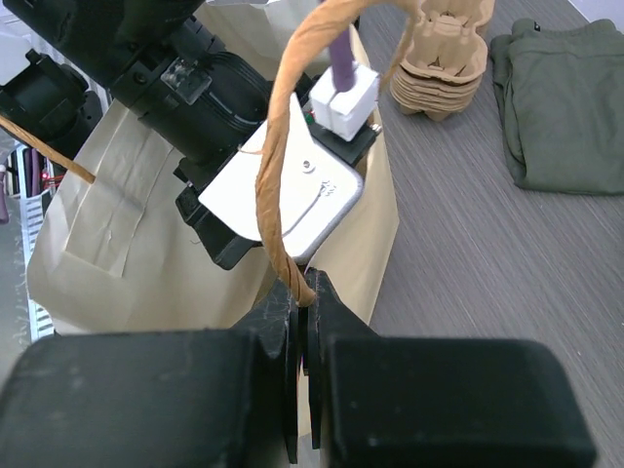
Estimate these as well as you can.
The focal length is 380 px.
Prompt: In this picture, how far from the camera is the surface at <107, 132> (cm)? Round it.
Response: 21 centimeters

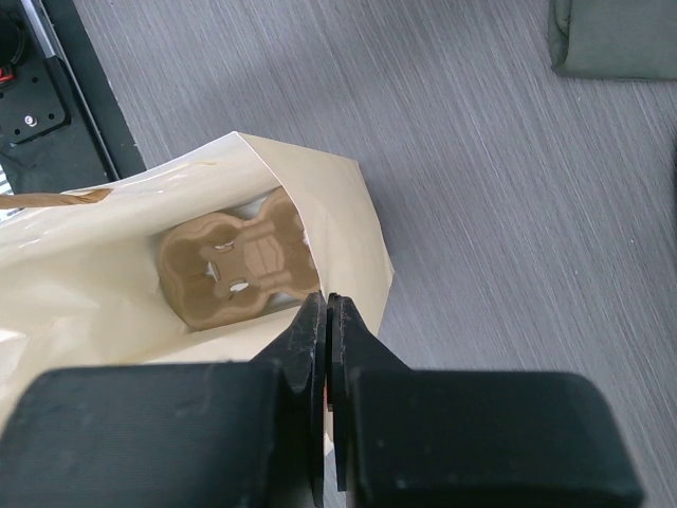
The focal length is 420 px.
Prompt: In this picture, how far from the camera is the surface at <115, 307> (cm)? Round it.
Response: 30 centimeters

